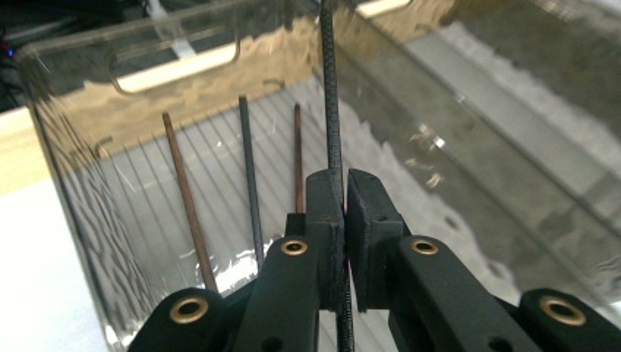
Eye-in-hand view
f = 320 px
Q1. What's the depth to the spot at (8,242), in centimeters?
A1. Roughly 17.9 centimeters from the viewpoint.

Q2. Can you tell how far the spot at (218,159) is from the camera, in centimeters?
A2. The depth is 22.3 centimeters.

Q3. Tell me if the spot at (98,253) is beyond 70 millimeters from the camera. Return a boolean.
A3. true

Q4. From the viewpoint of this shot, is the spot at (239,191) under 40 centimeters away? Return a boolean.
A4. true

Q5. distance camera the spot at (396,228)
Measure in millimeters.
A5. Its depth is about 76 millimeters.

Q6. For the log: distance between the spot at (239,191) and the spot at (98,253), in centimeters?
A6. Somewhere around 9.8 centimeters.

